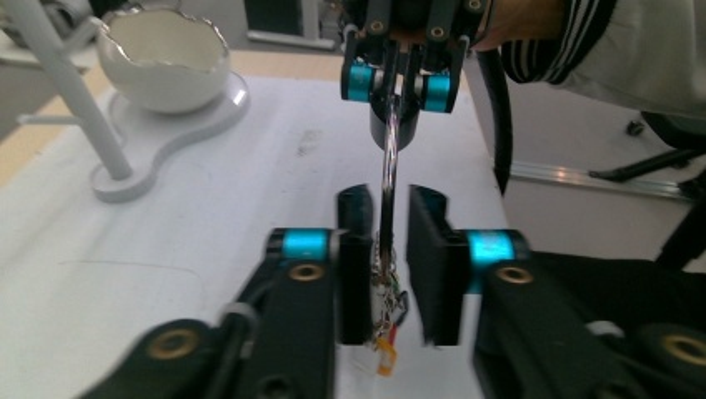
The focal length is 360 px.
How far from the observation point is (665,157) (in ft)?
4.278

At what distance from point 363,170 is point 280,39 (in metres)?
1.614

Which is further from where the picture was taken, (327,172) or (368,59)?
(327,172)

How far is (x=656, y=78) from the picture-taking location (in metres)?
0.290

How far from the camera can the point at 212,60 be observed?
43.2cm

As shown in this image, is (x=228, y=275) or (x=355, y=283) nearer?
(x=355, y=283)

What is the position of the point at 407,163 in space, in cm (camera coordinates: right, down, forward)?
(6.0, -4.0, 40.7)

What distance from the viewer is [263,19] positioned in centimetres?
176.6

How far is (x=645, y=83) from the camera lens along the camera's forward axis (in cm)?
29.6

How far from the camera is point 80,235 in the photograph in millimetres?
325

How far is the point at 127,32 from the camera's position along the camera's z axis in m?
0.383

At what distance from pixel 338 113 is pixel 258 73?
0.589 ft

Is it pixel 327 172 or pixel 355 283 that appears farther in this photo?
pixel 327 172

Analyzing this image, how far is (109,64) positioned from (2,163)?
18.7 cm

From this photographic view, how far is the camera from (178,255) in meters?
0.315

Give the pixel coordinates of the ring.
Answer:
[390, 162]

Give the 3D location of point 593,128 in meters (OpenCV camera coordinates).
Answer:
(1.058, -0.313, 1.580)

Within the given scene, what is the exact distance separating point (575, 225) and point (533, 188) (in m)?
0.189
